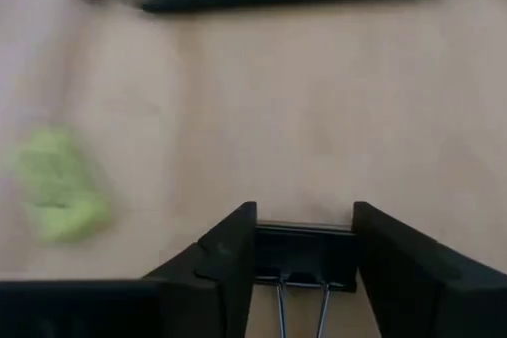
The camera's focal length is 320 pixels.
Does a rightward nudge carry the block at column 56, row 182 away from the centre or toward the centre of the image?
toward the centre
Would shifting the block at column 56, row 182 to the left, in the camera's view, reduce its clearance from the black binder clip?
no
